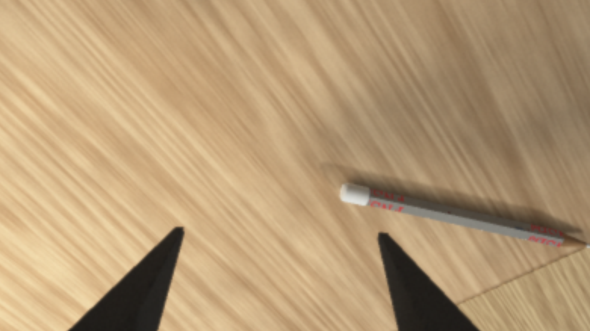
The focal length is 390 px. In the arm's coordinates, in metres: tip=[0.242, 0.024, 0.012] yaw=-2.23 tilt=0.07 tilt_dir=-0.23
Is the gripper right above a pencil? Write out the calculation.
Pencil: pixel (457, 216)
Where the gripper would land: (284, 175)
Offset right in the picture ≈ 0.086 m
Offset up in the picture ≈ -0.015 m
Picture right, in the arm's axes = (cos(yaw), sin(yaw)) = (cos(-2.23), sin(-2.23)) = (-0.612, -0.790)
Picture up, in the arm's axes = (-sin(yaw), cos(yaw)) = (0.790, -0.612)
Move = offset right × picture right + offset up × picture up = 0.086 × (-0.612, -0.790) + (-0.015) × (0.790, -0.612) = (-0.064, -0.059) m
New position = tip + move = (0.242, 0.024) + (-0.064, -0.059) = (0.178, -0.035) m
Length of the move = √((-0.064)² + (-0.059)²) = 0.087 m
Lined up (within 0.02 m)? 0.087 ≥ 0.02, so no
